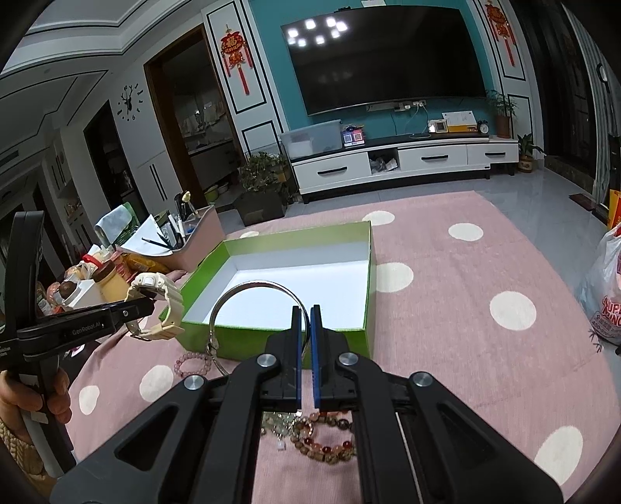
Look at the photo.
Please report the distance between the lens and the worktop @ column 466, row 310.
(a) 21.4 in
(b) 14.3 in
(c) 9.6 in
c
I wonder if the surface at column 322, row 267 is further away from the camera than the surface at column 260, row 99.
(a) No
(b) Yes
a
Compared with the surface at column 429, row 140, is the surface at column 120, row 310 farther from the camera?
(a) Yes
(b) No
b
